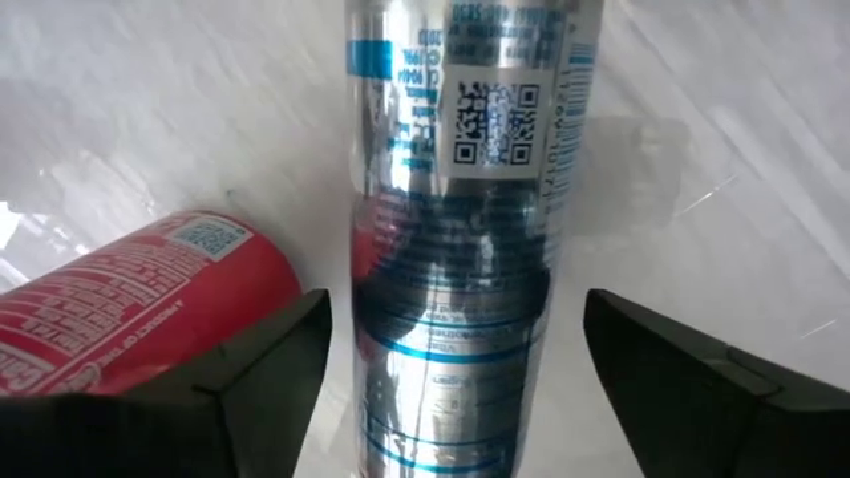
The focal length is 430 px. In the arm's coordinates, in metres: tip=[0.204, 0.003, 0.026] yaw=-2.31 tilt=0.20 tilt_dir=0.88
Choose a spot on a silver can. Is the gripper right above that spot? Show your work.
Silver can: at (452, 252)
Going straight down, the gripper lands at: (463, 311)
Offset right in the picture ≈ 0.000 m
Offset up in the picture ≈ 0.023 m
Picture right, in the arm's axes = (cos(yaw), sin(yaw)) = (cos(-2.31), sin(-2.31)) = (-0.674, -0.739)
Picture up, in the arm's axes = (-sin(yaw), cos(yaw)) = (0.739, -0.674)
Move = offset right * picture right + offset up * picture up = 0.000 * (-0.674, -0.739) + 0.023 * (0.739, -0.674) = (0.017, -0.016) m
New position = tip + move = (0.204, 0.003) + (0.017, -0.016) = (0.221, -0.013) m
Distance to move = sqrt(0.017^2 + (-0.016)^2) = 0.023 m
Lined up (within 0.02 m)? 0.023 >= 0.02, so no
